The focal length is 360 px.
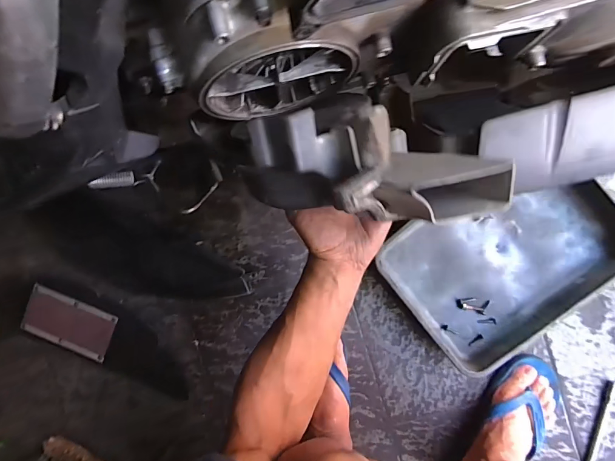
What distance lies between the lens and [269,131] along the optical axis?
251mm

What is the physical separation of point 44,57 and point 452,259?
0.636 m

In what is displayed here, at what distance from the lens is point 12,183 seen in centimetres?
33.6

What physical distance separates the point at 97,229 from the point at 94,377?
0.297m

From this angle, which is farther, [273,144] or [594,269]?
[594,269]

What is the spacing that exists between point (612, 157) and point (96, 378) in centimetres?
82.5

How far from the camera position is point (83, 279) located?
0.621 metres

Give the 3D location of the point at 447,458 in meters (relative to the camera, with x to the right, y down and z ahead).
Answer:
(0.246, 0.404, 0.637)

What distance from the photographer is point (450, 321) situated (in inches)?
24.95

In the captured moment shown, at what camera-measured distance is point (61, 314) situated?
2.045ft

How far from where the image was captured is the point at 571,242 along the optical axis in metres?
0.629

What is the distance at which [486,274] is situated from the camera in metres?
0.634

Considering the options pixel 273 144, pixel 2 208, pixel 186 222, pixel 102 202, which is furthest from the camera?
pixel 186 222

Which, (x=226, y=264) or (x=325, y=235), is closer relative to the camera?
(x=325, y=235)

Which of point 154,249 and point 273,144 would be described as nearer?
point 273,144

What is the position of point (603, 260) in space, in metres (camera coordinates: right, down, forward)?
(0.479, 0.050, 0.610)

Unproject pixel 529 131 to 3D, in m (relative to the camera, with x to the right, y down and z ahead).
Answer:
(0.170, -0.076, 0.289)

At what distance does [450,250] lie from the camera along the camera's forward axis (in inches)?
25.02

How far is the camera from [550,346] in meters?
0.636

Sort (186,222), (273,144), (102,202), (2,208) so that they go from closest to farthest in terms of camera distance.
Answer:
(273,144) < (2,208) < (102,202) < (186,222)

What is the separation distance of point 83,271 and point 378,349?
1.803 ft

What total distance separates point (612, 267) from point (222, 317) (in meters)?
0.654

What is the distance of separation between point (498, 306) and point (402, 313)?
0.162 metres
